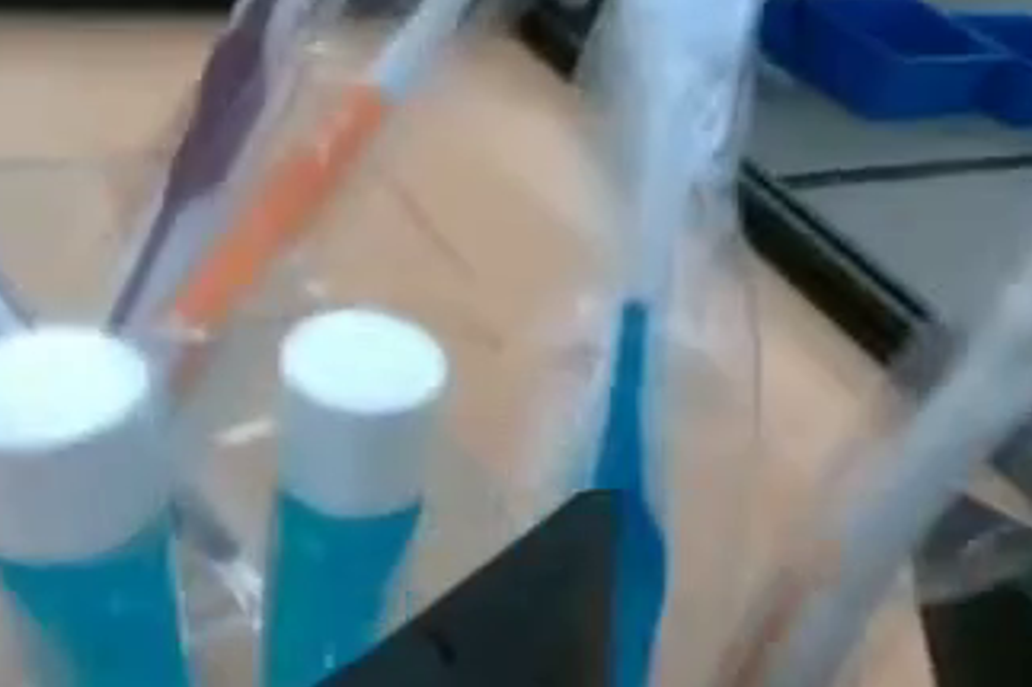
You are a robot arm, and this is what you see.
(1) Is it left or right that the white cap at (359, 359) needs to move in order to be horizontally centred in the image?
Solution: Right
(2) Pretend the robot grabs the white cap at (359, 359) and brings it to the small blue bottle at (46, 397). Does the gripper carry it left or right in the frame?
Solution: Left
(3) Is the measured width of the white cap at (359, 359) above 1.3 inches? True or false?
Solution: False
